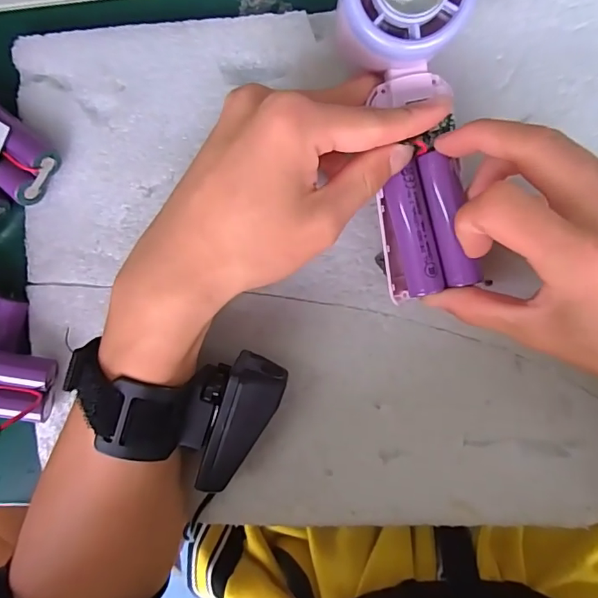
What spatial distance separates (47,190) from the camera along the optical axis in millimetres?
272

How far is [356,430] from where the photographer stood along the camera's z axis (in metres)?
0.259

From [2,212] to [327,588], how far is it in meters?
0.354

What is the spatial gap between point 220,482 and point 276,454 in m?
0.035

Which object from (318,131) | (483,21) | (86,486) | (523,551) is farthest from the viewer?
(523,551)

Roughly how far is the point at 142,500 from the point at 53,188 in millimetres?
179

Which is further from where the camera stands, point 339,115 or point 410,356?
point 410,356

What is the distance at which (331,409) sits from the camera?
0.851 feet

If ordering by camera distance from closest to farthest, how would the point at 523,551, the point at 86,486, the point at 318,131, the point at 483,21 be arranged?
the point at 318,131 < the point at 86,486 < the point at 483,21 < the point at 523,551

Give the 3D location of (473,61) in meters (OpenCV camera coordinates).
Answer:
(0.090, -0.122, 0.247)

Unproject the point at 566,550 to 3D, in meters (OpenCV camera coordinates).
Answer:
(0.203, 0.191, 0.357)

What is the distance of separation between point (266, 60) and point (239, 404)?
0.184m

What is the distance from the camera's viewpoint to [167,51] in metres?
0.264

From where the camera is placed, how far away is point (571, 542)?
1.181 feet

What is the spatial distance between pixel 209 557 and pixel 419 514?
0.806 ft

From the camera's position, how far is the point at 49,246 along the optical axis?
0.277m

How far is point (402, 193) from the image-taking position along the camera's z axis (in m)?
0.227

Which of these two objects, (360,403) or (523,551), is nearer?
(360,403)

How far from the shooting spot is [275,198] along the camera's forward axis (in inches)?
7.42

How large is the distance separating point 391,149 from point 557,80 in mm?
107

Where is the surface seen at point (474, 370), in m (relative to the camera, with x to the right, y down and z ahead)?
(0.095, 0.039, 0.253)

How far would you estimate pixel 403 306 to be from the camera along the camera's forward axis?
258 millimetres

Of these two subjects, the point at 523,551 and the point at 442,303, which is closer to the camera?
the point at 442,303
